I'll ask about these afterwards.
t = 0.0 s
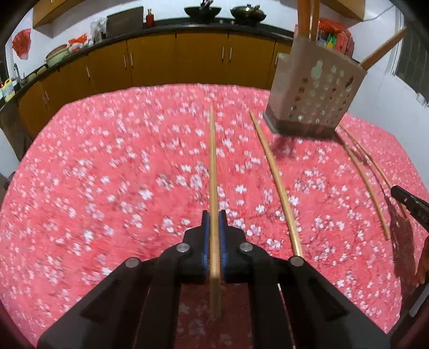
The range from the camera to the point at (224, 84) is 121.0 centimetres.
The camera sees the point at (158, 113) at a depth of 23.0 centimetres.
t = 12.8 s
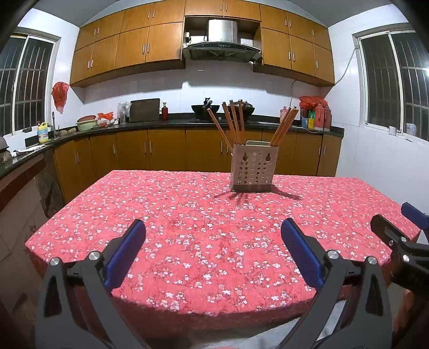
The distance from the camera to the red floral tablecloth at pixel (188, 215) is 36.4 centimetres.
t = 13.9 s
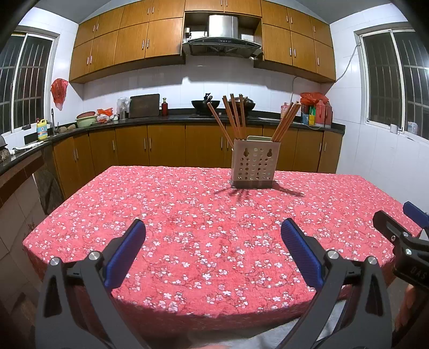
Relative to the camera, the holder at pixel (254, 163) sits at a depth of 44.7 centimetres.
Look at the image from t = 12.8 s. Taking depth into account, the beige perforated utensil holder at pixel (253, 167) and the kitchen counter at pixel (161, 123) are 131.7 centimetres apart.
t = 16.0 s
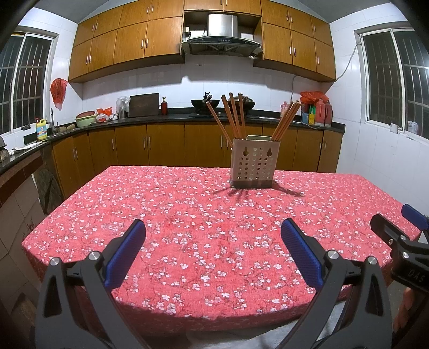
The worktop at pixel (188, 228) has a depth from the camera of 30.2 centimetres.
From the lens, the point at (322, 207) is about 36.9 centimetres away.
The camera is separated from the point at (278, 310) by 14.8 centimetres.
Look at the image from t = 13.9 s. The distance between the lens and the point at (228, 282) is 19.6 centimetres.
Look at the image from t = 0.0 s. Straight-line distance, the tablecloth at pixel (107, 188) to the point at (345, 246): 25.7 centimetres.
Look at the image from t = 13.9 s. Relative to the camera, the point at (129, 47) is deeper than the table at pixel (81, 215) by 96.4 centimetres.
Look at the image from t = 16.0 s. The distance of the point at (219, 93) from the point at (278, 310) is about 210.2 centimetres.
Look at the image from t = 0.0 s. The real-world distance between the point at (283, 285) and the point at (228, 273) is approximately 2.9 centimetres.
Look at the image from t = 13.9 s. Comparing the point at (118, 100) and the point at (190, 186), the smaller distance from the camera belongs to the point at (190, 186).
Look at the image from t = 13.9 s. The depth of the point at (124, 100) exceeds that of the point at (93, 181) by 126.9 centimetres.
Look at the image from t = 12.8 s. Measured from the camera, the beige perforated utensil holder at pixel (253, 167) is 46.1 centimetres away.
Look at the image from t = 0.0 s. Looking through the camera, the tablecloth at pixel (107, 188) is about 14.6 centimetres away.
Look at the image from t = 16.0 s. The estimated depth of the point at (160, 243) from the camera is 25.7 centimetres.
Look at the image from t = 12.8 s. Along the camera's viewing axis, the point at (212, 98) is 191.7 centimetres out.
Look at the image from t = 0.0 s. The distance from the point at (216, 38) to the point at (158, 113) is 110.1 centimetres.
